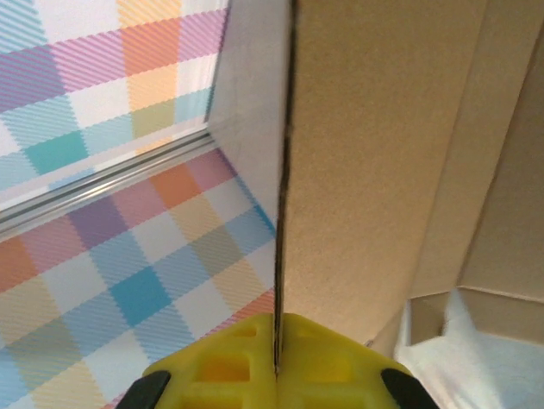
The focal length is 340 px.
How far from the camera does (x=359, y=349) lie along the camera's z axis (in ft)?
0.235

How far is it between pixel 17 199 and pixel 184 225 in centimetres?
30.5

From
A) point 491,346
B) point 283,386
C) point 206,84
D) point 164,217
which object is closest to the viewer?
point 283,386

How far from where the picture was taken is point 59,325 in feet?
1.948

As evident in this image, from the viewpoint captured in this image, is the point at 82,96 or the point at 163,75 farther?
the point at 163,75

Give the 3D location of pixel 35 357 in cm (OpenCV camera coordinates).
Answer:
(-40.2, 26.0, 56.7)

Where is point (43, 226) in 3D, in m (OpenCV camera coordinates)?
(-0.443, 0.043, 0.647)

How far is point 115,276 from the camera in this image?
65.2 cm

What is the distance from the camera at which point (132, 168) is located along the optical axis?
722 mm

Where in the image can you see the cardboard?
(384, 126)

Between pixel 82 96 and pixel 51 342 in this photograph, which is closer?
pixel 82 96

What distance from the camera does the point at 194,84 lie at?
63.4cm

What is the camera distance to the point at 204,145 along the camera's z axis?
2.633ft

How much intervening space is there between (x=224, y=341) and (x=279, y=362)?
1.5cm

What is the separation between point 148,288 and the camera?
66.1 cm

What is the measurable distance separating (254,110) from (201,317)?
1.345 ft

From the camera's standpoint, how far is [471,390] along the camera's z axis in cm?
46.6

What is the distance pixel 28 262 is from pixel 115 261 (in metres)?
0.150
